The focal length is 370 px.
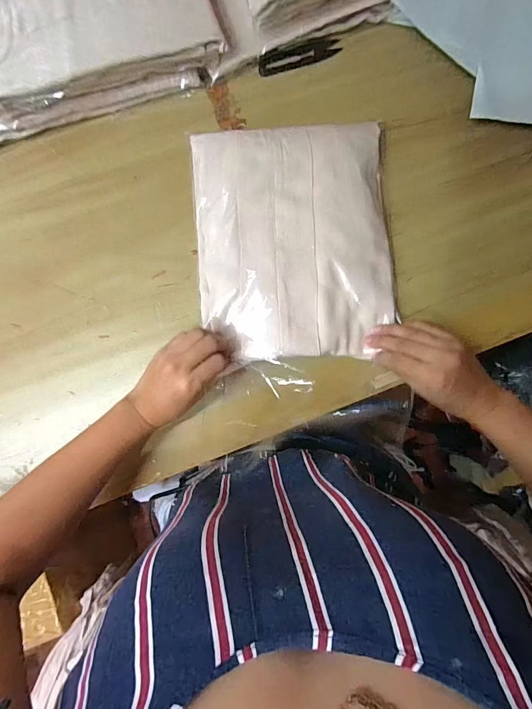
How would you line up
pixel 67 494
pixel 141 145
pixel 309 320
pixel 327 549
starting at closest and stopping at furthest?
pixel 327 549
pixel 67 494
pixel 309 320
pixel 141 145

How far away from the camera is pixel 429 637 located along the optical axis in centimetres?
16.1

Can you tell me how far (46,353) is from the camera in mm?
409

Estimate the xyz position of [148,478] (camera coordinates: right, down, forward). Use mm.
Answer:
(-126, 132, 397)

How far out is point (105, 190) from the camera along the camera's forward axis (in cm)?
42.7

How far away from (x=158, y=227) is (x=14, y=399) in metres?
0.25

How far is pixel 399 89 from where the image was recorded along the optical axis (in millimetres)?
439

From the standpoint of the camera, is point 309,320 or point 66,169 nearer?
point 309,320

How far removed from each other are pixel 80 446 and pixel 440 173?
1.541 ft

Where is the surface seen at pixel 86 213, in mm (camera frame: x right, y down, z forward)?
(-206, -162, 426)

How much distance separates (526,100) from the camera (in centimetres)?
40.2

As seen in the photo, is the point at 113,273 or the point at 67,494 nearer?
the point at 67,494

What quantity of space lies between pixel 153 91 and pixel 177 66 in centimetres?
3.9

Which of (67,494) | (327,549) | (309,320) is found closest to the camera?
(327,549)

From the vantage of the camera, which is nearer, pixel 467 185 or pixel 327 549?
pixel 327 549

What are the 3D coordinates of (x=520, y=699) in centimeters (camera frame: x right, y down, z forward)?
(9.7, 13.2, 14.2)

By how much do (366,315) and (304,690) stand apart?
1.027 ft

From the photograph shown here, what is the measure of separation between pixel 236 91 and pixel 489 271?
1.179 feet

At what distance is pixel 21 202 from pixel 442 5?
1.703 feet

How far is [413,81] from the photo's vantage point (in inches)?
17.15

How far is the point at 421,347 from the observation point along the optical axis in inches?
13.75

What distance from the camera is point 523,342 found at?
0.70 metres

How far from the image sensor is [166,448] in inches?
15.68
